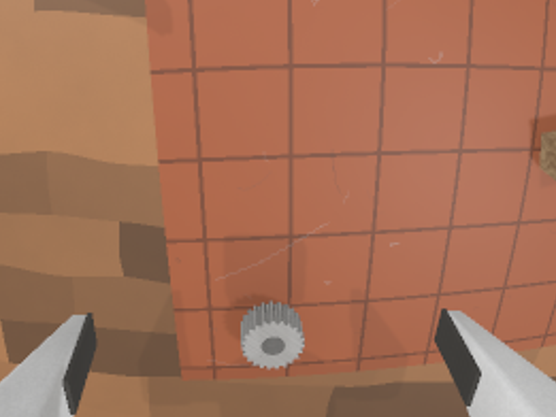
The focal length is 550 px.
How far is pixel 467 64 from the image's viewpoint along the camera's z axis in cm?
24.1

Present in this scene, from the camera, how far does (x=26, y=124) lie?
0.767 ft

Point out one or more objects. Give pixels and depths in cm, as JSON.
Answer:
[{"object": "gear", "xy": [271, 324], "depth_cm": 27.3}]

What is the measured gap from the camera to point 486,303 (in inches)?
11.96

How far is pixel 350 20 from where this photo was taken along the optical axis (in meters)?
0.228

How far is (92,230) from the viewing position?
0.261 metres
